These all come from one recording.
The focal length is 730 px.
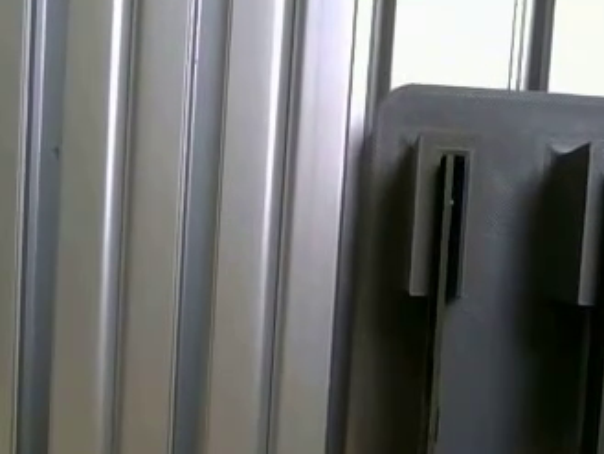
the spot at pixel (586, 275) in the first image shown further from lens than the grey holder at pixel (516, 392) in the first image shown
No.
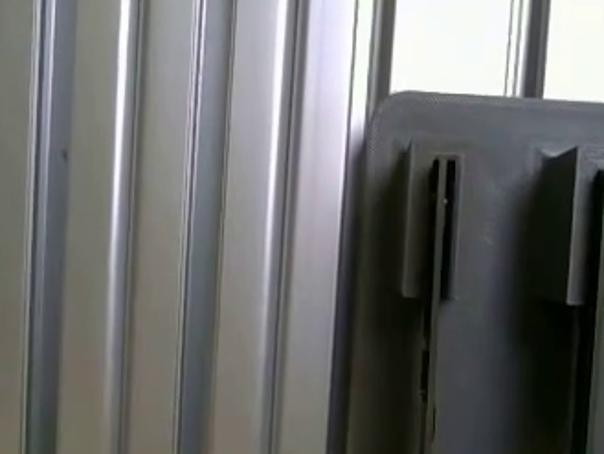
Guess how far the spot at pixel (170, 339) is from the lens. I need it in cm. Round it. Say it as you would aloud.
Nineteen centimetres.
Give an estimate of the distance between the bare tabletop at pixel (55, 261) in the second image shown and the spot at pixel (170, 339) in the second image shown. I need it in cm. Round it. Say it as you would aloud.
Four centimetres.
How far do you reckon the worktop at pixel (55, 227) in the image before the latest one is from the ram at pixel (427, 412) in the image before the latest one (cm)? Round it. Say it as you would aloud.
Ten centimetres.
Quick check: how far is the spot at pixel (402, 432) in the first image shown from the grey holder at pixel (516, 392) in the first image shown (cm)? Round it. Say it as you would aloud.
Three centimetres.
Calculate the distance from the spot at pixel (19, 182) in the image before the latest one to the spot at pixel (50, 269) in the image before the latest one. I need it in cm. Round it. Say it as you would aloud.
Two centimetres.
